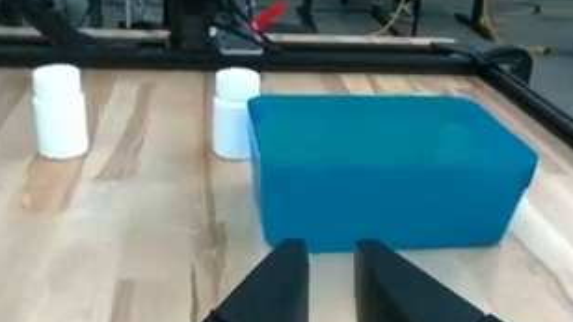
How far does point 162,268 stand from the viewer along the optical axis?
37.4 cm

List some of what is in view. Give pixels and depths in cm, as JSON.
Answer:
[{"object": "basket", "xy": [393, 170], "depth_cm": 38.2}]

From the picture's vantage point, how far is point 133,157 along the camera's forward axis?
0.513m

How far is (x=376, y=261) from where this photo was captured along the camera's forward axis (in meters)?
0.092

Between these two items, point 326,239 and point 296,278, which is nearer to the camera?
point 296,278

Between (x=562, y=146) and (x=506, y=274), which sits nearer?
(x=506, y=274)

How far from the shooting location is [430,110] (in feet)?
1.623

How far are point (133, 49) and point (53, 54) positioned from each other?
92 mm

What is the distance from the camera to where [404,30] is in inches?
157.50

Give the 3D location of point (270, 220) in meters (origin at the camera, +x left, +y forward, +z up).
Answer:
(0.010, 0.392, -0.039)

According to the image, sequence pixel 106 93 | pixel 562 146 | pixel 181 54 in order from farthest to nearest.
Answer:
pixel 181 54
pixel 106 93
pixel 562 146

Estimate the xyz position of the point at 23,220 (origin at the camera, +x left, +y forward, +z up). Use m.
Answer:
(0.181, 0.413, -0.041)

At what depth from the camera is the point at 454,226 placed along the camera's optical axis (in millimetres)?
408

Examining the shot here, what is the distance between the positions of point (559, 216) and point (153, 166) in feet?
1.058

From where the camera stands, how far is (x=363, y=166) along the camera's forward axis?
1.241 ft

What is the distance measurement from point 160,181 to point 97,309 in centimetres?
15.7

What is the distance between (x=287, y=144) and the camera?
481 millimetres

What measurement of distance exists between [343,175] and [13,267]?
8.27 inches
